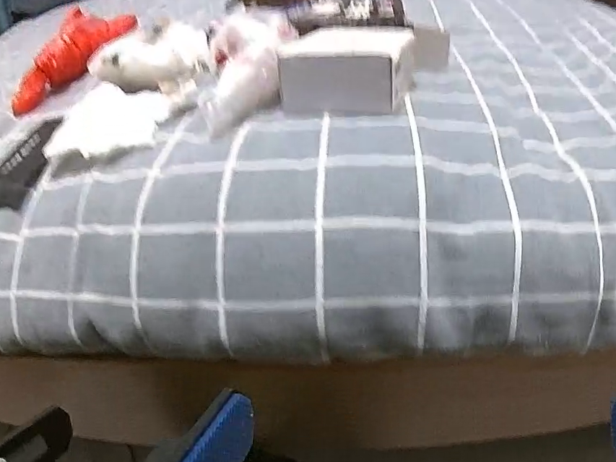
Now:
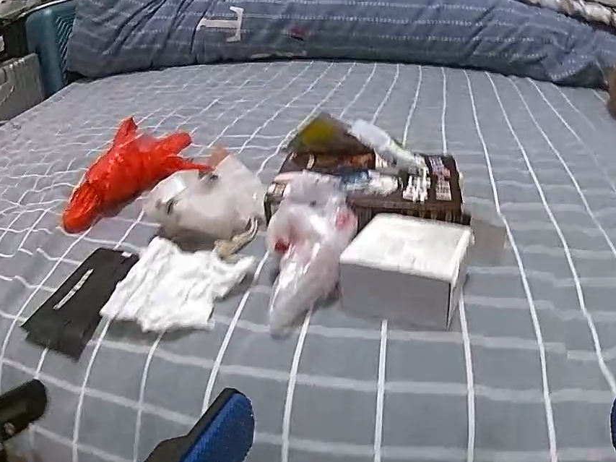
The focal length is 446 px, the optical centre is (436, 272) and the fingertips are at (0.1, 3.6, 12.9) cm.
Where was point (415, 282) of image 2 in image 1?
[356, 63]
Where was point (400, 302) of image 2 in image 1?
[341, 89]
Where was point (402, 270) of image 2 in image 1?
[342, 54]
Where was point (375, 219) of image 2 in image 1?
[316, 29]
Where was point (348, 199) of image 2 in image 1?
[289, 19]
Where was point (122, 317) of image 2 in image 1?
[64, 152]
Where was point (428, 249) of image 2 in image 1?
[369, 40]
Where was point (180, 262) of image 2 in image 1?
[123, 100]
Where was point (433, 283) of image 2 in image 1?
[374, 61]
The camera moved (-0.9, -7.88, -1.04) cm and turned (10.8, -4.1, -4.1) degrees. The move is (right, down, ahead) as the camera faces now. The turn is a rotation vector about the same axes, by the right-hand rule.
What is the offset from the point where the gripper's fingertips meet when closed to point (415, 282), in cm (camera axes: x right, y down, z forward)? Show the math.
In image 1: (356, 63)
Lens distortion: too large to triangulate
Depth: about 25.7 cm
Right of the camera = (x - centre x) * depth / focal length = (415 - 436) * 25.7 / 446 = -1.2 cm
Down from the camera = (y - centre y) * depth / focal length = (282 - 272) * 25.7 / 446 = 0.6 cm
Offset = (right, down, depth) - fingertips = (-1.2, 0.6, 25.7) - (0.1, 3.6, 12.9) = (-1.3, -3.0, 12.8) cm
Is that point where the fingertips would close? no
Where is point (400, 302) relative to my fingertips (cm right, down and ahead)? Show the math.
In image 1: (341, 89)
Lens distortion: too large to triangulate
Depth: about 26.6 cm
Right of the camera = (x - centre x) * depth / focal length = (400 - 436) * 26.6 / 446 = -2.1 cm
Down from the camera = (y - centre y) * depth / focal length = (302 - 272) * 26.6 / 446 = 1.8 cm
Offset = (right, down, depth) - fingertips = (-2.1, 1.8, 26.6) - (0.1, 3.6, 12.9) = (-2.2, -1.8, 13.7) cm
Is that point where the fingertips would close? no
